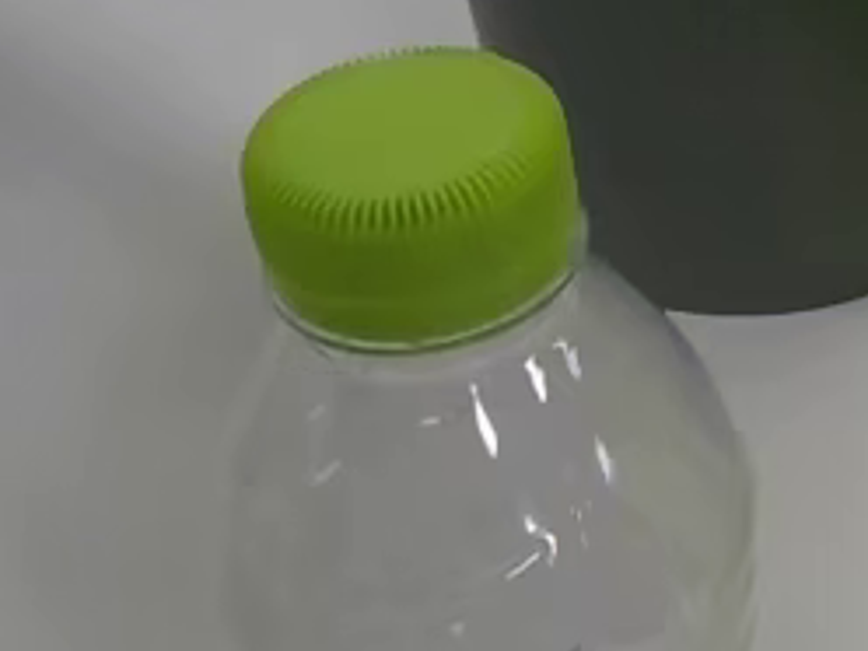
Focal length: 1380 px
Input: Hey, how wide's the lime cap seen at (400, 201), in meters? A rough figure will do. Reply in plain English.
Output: For the lime cap seen at (400, 201), the width is 0.03 m.
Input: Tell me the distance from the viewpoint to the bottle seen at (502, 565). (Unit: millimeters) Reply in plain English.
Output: The bottle seen at (502, 565) appears at a camera distance of 137 mm.
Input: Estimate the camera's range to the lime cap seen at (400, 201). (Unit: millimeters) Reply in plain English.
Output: From the viewpoint of this photo, the lime cap seen at (400, 201) is 121 mm away.
